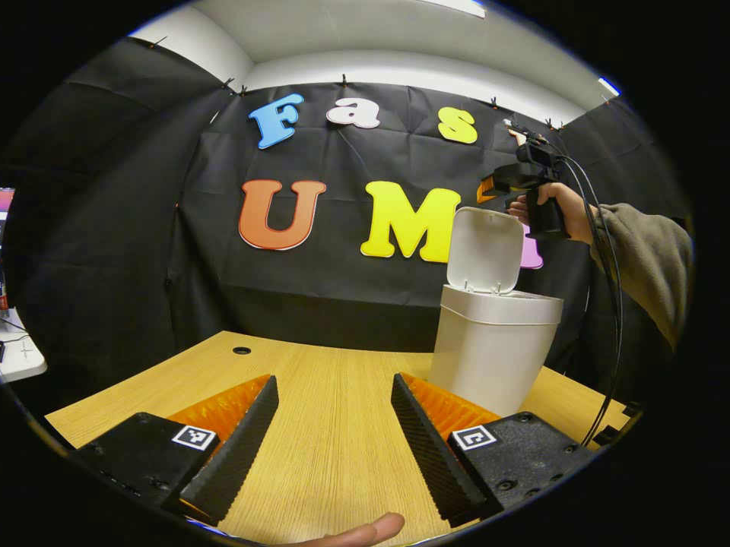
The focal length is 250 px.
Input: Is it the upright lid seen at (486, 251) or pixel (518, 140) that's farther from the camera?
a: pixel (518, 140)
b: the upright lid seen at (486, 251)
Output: a
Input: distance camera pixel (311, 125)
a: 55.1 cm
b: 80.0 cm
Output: b
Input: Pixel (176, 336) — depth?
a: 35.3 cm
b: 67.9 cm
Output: b
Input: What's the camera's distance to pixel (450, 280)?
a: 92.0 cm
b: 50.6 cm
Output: b
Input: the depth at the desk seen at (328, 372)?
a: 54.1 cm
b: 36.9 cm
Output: a
